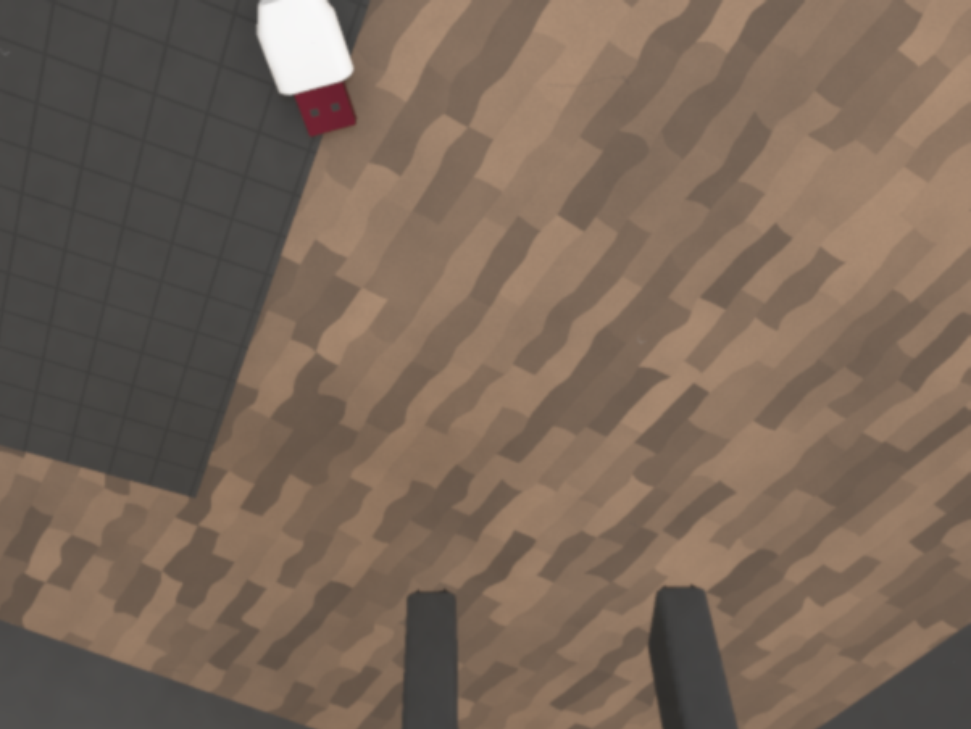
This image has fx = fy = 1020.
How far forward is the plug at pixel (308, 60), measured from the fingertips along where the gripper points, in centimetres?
14.8 cm
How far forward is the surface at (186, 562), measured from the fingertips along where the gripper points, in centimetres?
14.9 cm
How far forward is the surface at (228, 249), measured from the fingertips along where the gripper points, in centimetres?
15.3 cm
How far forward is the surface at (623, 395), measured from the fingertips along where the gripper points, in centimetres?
15.3 cm
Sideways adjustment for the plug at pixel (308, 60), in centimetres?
left: 4.6 cm
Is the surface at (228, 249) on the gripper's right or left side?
left
